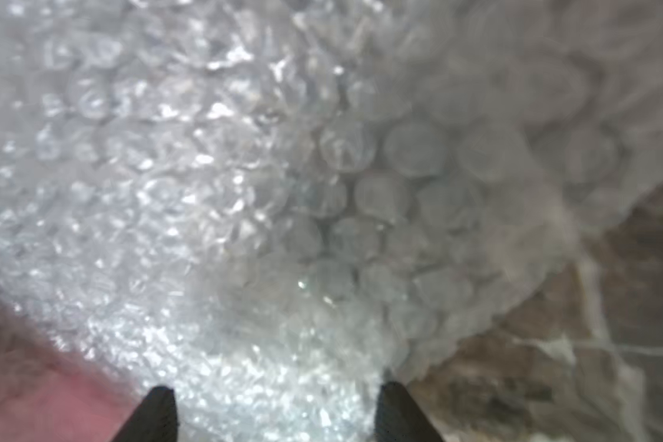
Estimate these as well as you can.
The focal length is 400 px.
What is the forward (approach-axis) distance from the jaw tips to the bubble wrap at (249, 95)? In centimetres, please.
approximately 1.5 centimetres
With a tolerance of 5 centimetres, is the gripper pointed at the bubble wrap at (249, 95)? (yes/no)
no
